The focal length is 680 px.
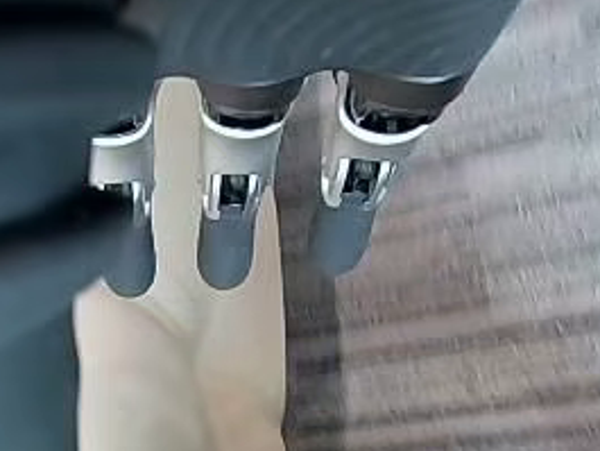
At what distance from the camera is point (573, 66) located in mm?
573

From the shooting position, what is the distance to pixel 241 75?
0.309 feet

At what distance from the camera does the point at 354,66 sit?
3.89 inches

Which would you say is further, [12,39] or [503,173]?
[503,173]

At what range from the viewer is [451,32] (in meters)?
0.096

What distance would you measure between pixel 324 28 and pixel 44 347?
52 millimetres

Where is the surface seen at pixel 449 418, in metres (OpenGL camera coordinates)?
(0.102, -0.134, -0.485)

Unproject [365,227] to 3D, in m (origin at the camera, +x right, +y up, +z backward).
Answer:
(0.015, -0.001, -0.170)

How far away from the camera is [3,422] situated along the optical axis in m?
0.057

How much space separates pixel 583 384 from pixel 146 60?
467mm

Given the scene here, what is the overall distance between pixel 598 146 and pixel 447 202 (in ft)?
0.340

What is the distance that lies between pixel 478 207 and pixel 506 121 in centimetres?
7.2

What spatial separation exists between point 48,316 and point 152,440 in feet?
0.844

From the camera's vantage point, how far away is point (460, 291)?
52.1 cm

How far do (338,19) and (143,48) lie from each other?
0.097 feet

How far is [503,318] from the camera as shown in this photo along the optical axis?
50.5 cm

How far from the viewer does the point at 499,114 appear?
1.884ft

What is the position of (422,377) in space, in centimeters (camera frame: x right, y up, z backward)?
(8.6, -10.9, -50.1)

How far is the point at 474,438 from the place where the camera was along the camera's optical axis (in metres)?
0.474
